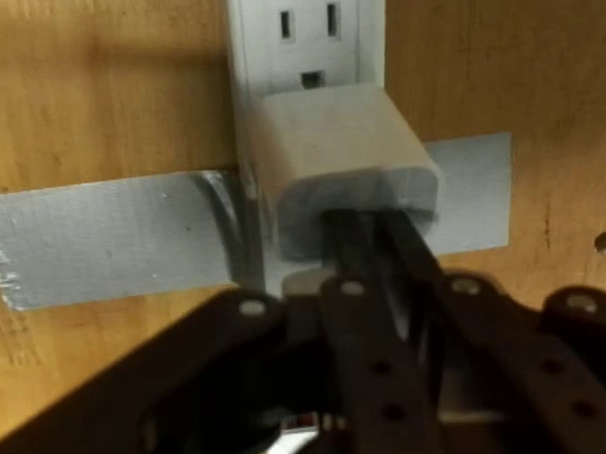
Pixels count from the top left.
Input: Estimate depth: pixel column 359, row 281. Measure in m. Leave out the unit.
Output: 0.126
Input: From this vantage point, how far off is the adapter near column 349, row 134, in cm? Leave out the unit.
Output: 17.4
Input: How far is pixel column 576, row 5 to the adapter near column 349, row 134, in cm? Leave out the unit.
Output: 11.0
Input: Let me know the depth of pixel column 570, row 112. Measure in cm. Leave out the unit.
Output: 24.9
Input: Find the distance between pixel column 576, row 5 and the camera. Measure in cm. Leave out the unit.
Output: 23.2
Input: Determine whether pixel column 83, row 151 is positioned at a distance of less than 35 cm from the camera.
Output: yes
